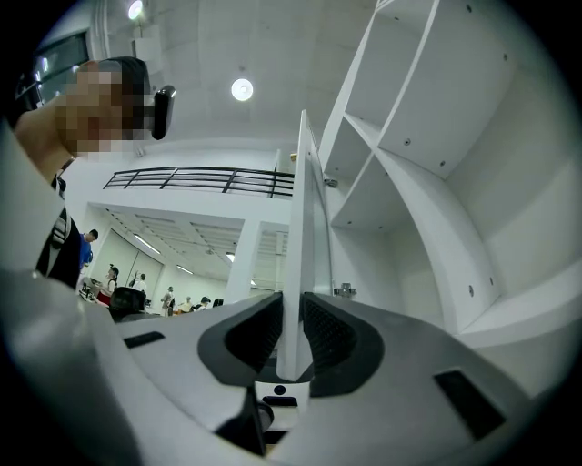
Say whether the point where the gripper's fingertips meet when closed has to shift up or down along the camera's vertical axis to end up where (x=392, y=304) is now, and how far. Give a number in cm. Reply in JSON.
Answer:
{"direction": "down", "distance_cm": 17.0}

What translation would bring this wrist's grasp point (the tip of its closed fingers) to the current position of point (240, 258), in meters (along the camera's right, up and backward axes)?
(-0.594, -0.275, -1.432)

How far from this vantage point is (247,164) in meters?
3.245

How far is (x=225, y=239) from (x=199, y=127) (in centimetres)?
340.3

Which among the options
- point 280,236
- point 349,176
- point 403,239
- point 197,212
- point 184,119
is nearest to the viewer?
point 403,239

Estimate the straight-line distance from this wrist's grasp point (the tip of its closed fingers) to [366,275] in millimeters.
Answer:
365

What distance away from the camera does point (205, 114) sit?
2.745 metres

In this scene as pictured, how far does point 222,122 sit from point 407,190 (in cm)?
459.0

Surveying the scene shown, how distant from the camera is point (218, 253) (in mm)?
3583

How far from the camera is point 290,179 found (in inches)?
113.26

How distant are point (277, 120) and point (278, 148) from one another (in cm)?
80.2

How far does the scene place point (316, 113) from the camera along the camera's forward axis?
2937 millimetres

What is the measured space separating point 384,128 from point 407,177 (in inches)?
4.19

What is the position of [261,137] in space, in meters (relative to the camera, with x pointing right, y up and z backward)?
(-0.865, 2.616, -3.440)

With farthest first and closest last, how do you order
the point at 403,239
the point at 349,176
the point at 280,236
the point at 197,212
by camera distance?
the point at 280,236, the point at 197,212, the point at 349,176, the point at 403,239

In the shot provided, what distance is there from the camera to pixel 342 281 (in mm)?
358

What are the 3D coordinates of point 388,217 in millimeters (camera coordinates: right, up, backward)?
(312, 39, -390)

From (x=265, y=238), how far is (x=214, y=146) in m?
3.491

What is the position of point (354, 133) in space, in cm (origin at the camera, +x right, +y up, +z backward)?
(24.5, 38.0, -44.9)

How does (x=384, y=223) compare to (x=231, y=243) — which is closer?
(x=384, y=223)

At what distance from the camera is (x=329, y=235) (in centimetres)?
43.5

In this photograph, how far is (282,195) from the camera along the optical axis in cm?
260.5

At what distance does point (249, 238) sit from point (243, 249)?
176mm

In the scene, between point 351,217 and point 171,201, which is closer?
point 351,217

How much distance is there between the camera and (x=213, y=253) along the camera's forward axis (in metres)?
3.514

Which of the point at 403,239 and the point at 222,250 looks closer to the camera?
the point at 403,239

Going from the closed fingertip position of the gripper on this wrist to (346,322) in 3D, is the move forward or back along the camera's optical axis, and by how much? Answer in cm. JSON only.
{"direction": "back", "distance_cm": 3.9}
